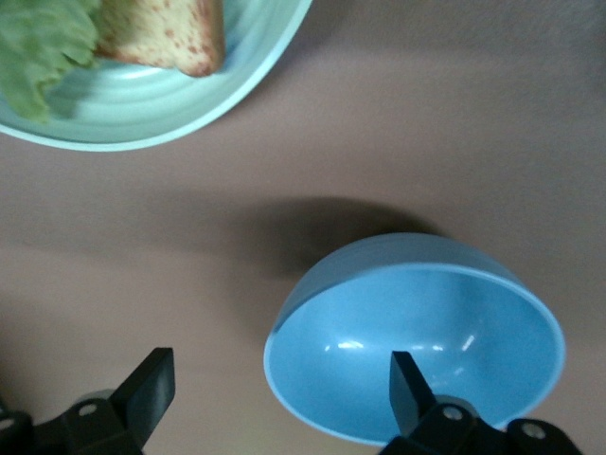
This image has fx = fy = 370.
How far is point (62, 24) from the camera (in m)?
0.111
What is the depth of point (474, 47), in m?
0.143
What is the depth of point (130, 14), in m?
0.121
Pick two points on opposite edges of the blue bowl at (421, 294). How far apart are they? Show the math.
True size ≈ 12.2 cm
Opposite edges: (265, 357), (552, 314)
Size in pixels = √((552 - 265)² + (357 - 314)²) = 290 px
